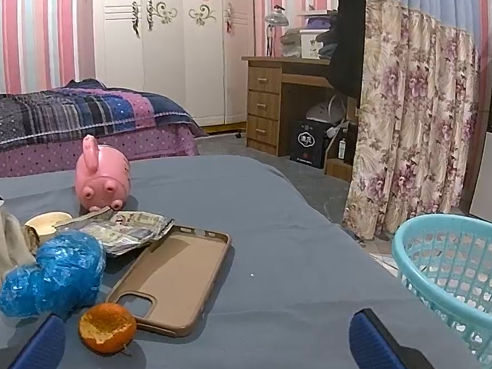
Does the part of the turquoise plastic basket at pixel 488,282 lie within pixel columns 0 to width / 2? no
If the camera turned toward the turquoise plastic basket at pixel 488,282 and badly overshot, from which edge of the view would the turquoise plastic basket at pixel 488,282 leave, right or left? left
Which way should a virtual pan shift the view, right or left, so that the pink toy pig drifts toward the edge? right
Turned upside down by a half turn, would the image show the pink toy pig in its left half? no
